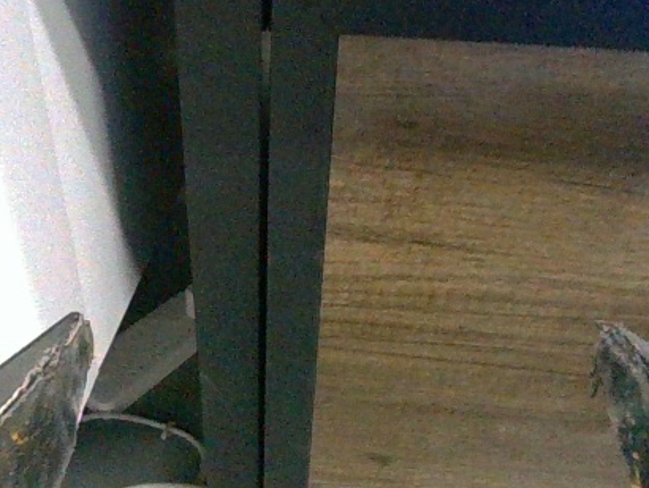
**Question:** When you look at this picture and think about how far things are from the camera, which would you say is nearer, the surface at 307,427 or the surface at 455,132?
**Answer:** The surface at 455,132.

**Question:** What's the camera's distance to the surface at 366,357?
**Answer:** 37.3 centimeters.

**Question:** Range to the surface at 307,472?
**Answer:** 44.3 centimeters.

